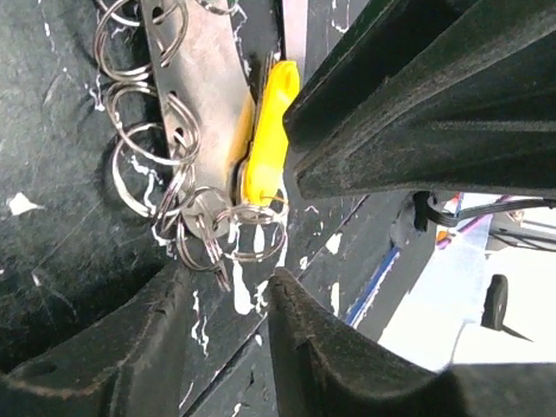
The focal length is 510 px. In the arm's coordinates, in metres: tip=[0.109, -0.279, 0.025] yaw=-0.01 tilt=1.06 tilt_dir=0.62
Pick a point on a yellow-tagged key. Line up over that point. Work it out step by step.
Yellow-tagged key: at (266, 164)
Where the gripper would land: (189, 263)
Error right in the picture: about 0.032 m
Error up in the picture: about 0.026 m
Picture right, in the arm's axes = (cos(yaw), sin(yaw)) = (cos(-0.01), sin(-0.01)) = (1.000, -0.010)
Picture up, in the arm's axes = (-sin(yaw), cos(yaw)) = (0.010, 1.000)
Move = error right * picture right + error up * picture up = 0.032 * (1.000, -0.010) + 0.026 * (0.010, 1.000) = (0.032, 0.026) m
Target = tip + move = (0.109, -0.279) + (0.032, 0.026) = (0.141, -0.253) m
Distance to move = sqrt(0.032^2 + 0.026^2) = 0.041 m
Lined up before moving (within 0.02 m)? 0.041 >= 0.02, so no
